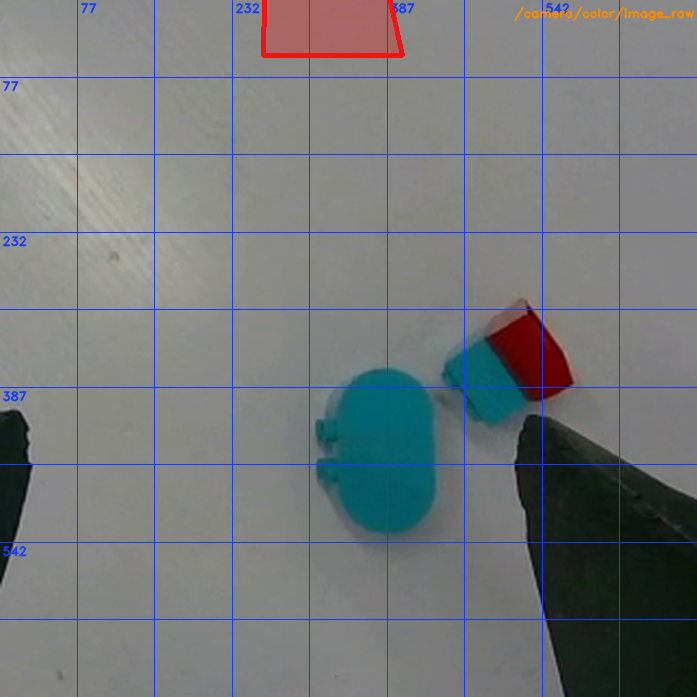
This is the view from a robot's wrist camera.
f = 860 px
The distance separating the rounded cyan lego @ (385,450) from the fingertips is 184 mm.
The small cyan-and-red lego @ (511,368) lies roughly 198 mm from the fingertips.
